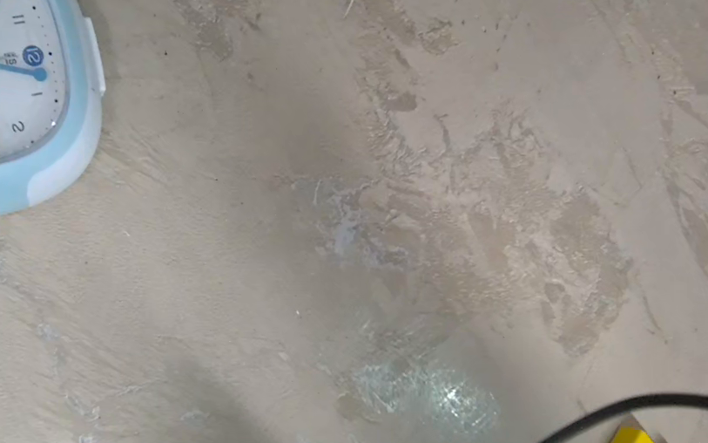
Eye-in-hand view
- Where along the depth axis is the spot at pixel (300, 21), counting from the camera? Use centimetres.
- Approximately 31.5 cm.
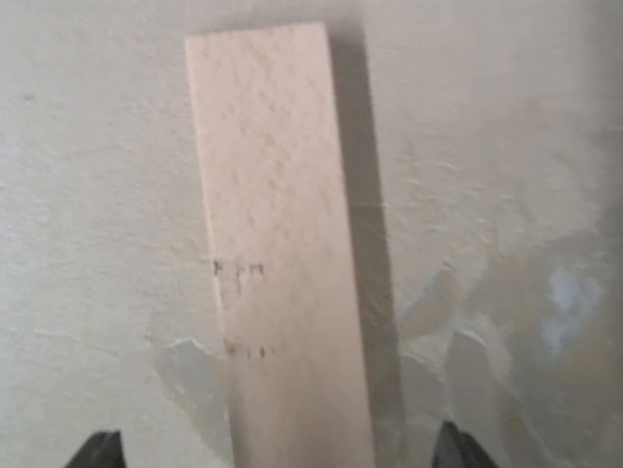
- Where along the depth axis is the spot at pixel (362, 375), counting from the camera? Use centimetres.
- Approximately 12.3 cm.
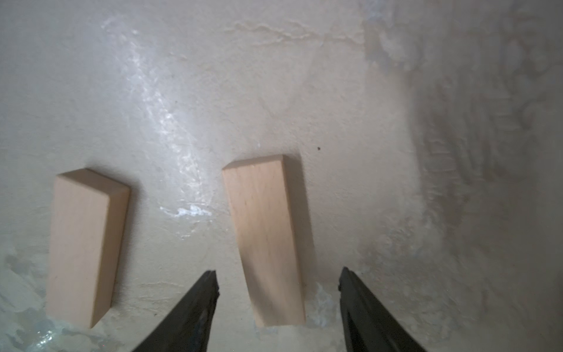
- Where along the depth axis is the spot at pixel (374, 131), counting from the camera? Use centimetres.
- Approximately 10.4 cm.
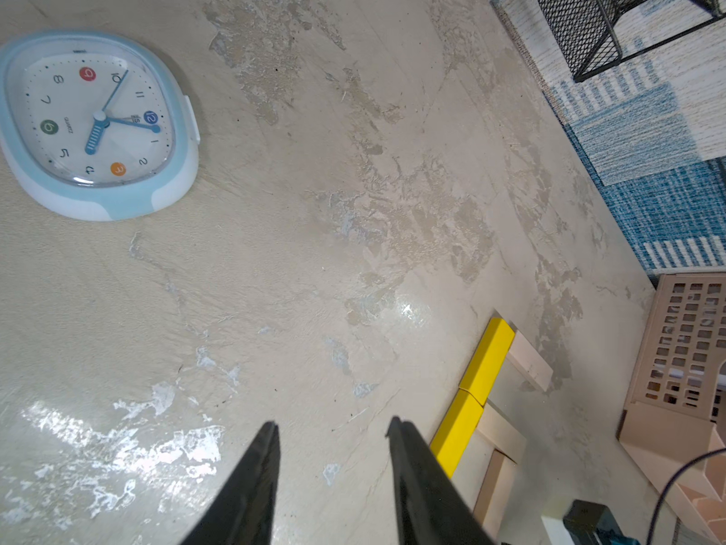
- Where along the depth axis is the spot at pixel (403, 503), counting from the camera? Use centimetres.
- Approximately 8.4 cm.
